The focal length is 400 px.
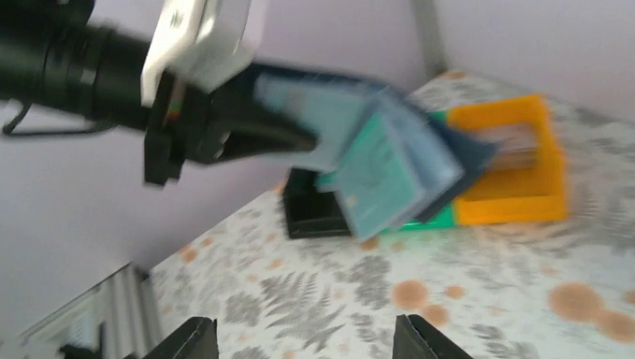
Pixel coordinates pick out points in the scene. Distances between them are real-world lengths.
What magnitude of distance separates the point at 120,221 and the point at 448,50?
2.297 ft

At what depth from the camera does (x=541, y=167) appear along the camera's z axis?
54.6cm

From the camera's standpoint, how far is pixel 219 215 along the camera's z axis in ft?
2.571

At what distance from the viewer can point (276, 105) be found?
0.244 metres

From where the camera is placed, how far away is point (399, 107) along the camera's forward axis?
0.227 metres

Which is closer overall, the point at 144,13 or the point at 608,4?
the point at 608,4

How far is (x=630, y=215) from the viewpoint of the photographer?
468 mm

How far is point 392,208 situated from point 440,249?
1.033 feet

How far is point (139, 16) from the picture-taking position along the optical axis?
56.8cm

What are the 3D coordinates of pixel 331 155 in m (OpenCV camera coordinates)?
(0.009, -0.016, 0.274)

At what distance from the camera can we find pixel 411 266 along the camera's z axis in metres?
0.522

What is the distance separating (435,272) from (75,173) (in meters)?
0.562

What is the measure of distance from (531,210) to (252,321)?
0.384 metres

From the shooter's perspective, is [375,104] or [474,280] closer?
[375,104]

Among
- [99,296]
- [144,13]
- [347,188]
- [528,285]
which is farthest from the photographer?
[99,296]

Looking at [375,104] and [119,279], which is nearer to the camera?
[375,104]

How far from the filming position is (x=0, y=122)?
0.546m

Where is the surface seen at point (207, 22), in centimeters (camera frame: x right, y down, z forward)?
(-4.5, -6.4, 16.3)

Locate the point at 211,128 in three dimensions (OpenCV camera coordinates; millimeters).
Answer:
(-59, -28, 223)

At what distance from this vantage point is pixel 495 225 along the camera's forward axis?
0.521 meters

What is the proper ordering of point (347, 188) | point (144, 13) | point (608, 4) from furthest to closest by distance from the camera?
point (144, 13) → point (608, 4) → point (347, 188)

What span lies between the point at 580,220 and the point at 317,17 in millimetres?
497

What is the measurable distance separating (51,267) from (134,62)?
2.066ft
